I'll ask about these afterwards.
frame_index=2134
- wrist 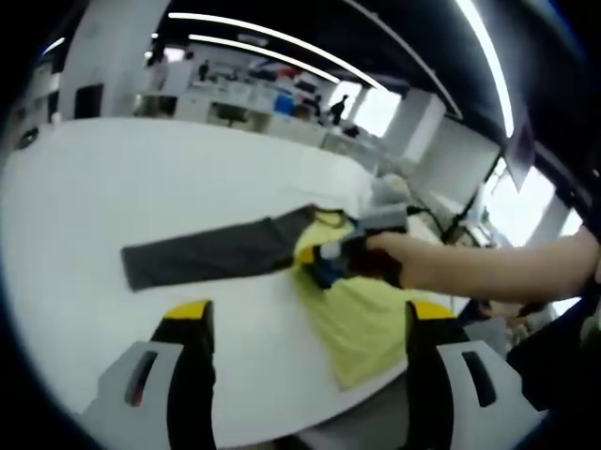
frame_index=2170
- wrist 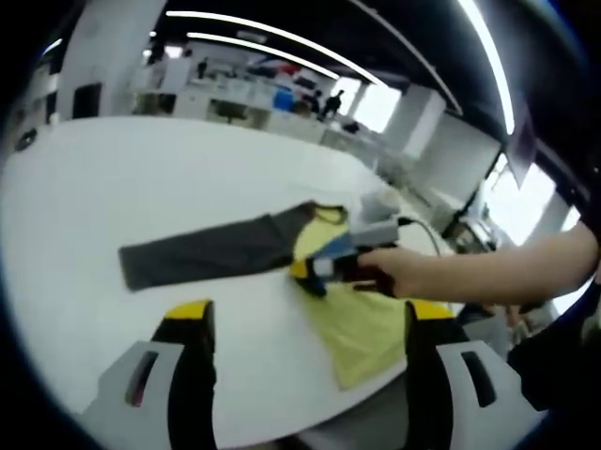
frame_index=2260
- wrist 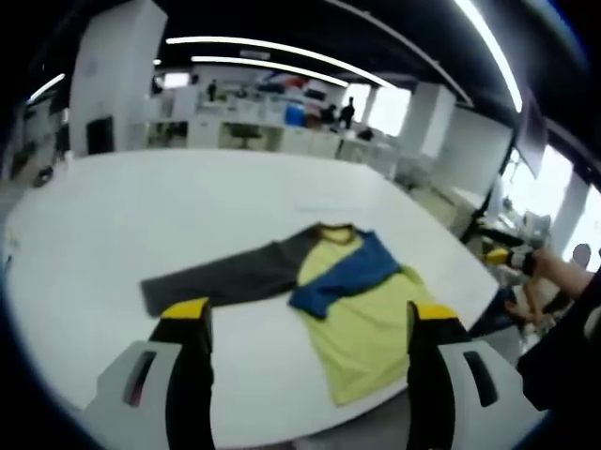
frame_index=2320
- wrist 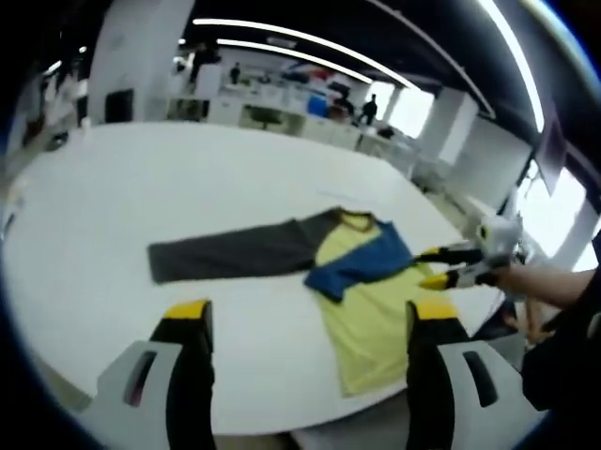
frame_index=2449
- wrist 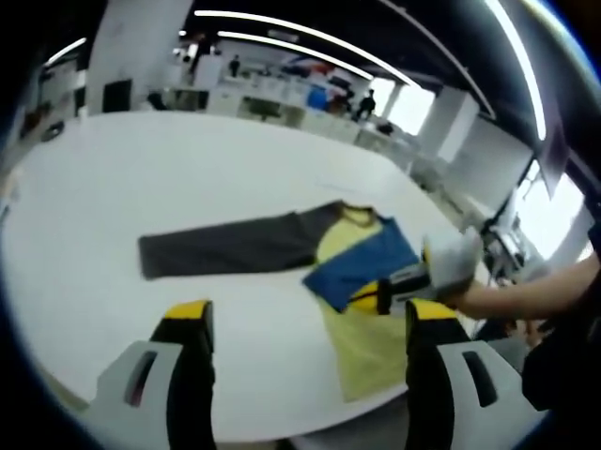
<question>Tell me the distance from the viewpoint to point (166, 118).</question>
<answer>Its depth is about 68.7 centimeters.</answer>
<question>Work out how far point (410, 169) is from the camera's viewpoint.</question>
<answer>Approximately 242.6 centimeters.</answer>
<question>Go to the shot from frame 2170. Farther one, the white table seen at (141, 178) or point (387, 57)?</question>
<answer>Point (387, 57) is farther.</answer>
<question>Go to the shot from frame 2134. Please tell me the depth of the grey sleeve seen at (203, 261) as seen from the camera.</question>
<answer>Maybe 29.5 centimeters.</answer>
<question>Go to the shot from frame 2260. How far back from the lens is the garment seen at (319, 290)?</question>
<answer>37.4 centimeters or so.</answer>
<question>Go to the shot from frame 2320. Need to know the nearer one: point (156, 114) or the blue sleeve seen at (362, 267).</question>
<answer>The blue sleeve seen at (362, 267) is closer.</answer>
